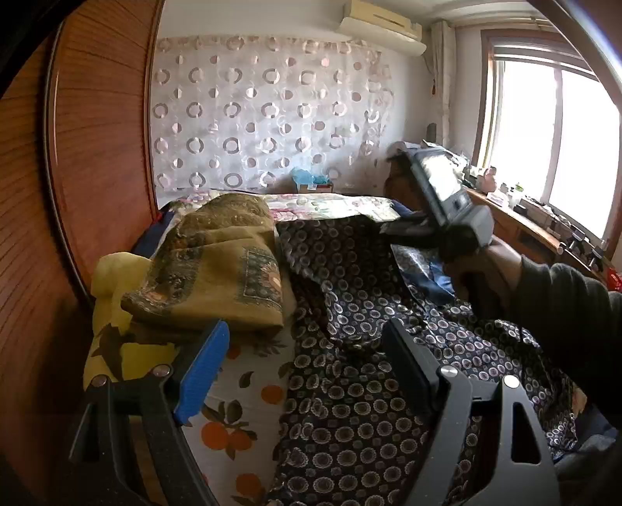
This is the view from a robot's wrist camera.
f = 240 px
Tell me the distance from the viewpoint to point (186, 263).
Approx. 27.1 cm
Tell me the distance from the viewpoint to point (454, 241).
Approx. 19.2 cm
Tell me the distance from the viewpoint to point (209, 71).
Approx. 131.6 cm
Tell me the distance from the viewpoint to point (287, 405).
Approx. 17.7 cm
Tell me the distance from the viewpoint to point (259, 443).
Approx. 14.8 cm
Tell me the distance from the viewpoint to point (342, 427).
Approx. 16.4 cm
